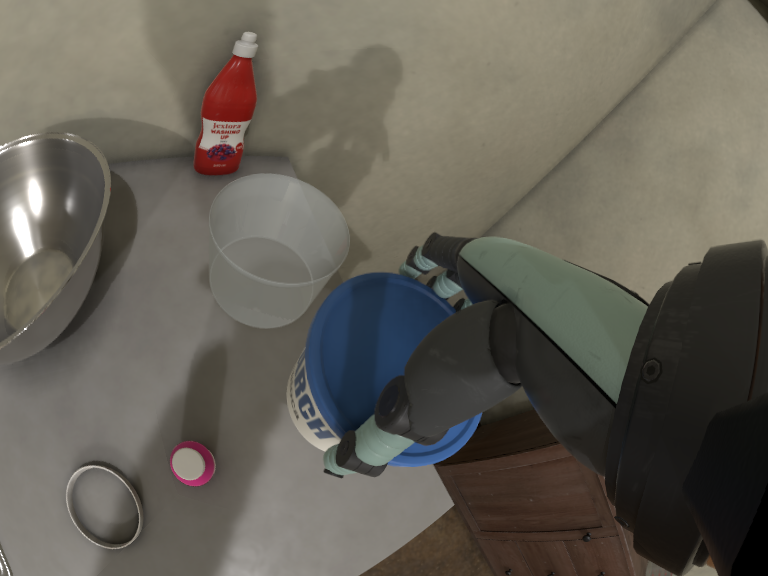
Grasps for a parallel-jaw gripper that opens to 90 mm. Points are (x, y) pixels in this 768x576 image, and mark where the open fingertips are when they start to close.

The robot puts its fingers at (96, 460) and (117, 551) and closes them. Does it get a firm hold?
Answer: Yes

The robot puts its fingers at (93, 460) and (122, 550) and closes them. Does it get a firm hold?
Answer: Yes

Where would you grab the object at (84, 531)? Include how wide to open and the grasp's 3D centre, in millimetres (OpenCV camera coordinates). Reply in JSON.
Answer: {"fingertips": [[86, 461], [128, 549]], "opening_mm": 90, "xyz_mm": [-253, 198, 140]}

